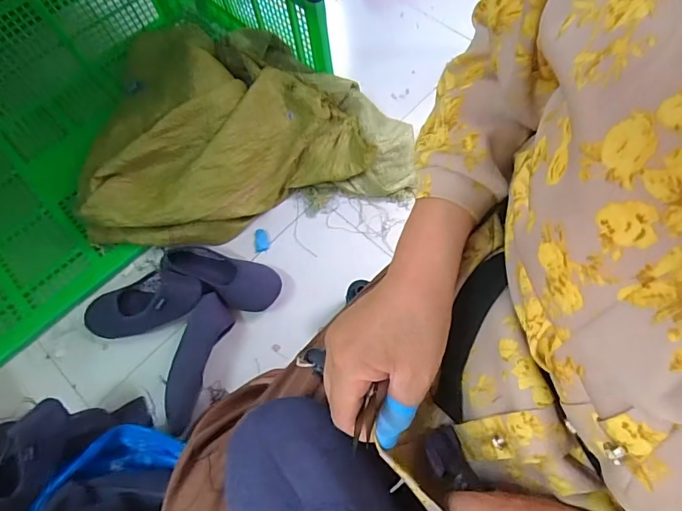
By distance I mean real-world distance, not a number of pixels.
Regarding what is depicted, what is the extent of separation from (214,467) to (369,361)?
0.18 meters

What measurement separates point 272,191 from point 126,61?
2.094 ft

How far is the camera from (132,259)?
0.96 meters

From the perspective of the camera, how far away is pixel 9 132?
43.64 inches

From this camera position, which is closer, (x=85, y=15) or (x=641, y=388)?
(x=641, y=388)

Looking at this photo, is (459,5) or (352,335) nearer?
(352,335)

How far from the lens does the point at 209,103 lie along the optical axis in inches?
35.23

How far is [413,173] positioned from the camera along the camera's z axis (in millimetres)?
965

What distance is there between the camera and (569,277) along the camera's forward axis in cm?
20.3

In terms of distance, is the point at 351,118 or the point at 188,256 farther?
the point at 351,118

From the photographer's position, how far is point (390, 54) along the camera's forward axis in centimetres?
115.7

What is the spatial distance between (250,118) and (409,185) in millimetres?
373

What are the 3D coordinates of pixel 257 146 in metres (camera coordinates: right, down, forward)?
(-0.178, -0.235, 0.941)

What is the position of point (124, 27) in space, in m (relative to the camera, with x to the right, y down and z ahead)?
(-0.572, -0.605, 1.171)

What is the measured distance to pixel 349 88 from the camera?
1.01 metres

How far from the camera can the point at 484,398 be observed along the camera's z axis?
301 mm

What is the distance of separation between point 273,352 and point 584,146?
76.0 cm

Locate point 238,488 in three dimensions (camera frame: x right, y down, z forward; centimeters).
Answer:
(-6.9, 16.0, 30.8)

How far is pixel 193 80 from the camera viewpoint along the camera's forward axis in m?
0.91

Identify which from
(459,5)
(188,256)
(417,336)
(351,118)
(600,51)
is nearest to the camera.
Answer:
(600,51)

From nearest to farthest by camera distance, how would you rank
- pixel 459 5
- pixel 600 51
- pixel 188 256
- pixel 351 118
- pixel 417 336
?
pixel 600 51 < pixel 417 336 < pixel 188 256 < pixel 351 118 < pixel 459 5

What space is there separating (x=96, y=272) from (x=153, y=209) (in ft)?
0.66

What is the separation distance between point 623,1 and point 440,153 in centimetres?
15.1
